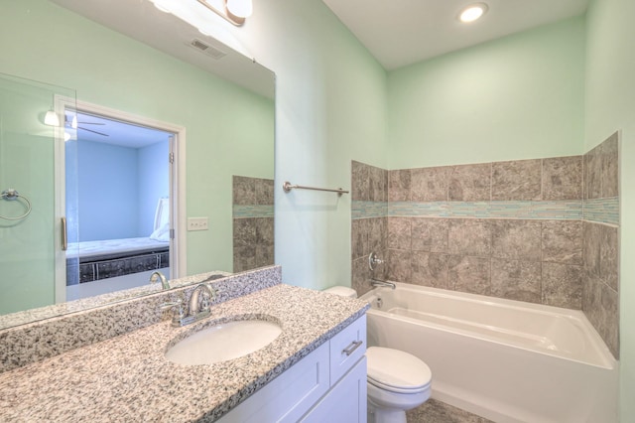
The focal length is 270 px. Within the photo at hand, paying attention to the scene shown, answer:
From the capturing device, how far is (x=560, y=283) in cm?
205

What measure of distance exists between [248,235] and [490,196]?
2.08 metres

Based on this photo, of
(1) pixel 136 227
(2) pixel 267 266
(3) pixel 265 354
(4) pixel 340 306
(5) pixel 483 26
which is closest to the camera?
(3) pixel 265 354

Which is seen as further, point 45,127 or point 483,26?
point 483,26

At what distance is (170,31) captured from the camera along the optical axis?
3.44ft

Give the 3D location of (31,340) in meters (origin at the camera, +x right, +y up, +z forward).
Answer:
(-0.77, -0.34, 0.72)

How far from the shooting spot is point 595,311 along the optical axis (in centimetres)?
168

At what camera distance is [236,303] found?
1179 mm

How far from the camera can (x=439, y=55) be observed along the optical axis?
2.47m

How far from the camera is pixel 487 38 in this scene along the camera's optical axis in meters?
2.23

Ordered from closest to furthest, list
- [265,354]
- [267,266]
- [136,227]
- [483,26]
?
[265,354]
[136,227]
[267,266]
[483,26]

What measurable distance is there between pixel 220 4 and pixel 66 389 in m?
1.46

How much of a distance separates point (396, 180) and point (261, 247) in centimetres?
181

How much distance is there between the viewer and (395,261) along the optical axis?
2.75 m

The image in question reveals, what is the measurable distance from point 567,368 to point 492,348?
338mm

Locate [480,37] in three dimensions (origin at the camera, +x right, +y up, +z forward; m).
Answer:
(1.35, 1.44, 2.21)

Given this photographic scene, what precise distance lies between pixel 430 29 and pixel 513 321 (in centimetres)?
241

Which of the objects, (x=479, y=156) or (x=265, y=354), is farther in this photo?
(x=479, y=156)

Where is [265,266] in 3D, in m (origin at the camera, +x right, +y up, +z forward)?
(-0.28, -0.29, 1.42)

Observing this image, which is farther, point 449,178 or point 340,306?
point 449,178

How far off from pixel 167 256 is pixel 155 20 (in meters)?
0.90

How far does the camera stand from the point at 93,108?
0.85 m

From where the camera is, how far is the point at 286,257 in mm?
1562
